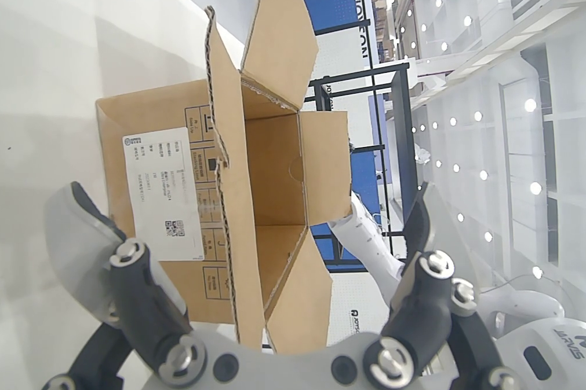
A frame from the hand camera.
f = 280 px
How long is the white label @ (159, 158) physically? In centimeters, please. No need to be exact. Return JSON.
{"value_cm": 13}

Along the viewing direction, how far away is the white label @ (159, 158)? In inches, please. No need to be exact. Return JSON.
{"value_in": 10}

